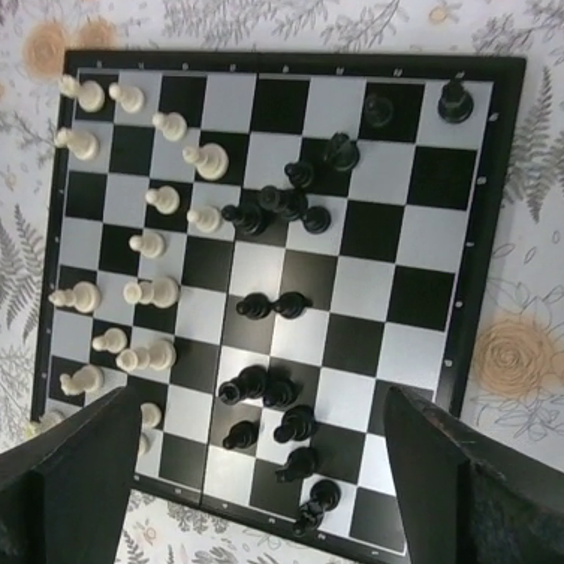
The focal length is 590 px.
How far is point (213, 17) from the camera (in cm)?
36.0
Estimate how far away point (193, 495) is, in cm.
37.3
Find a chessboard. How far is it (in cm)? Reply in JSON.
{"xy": [389, 280], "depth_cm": 31.6}
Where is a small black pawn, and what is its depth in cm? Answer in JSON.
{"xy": [296, 427], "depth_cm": 33.1}
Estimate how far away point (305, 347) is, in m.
0.337
